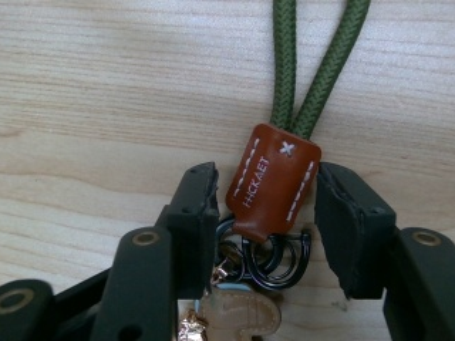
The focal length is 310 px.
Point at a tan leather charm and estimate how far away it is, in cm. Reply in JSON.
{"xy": [241, 317], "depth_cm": 12.0}
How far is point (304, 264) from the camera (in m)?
0.114
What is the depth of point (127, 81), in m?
0.113
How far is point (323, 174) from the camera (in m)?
0.105
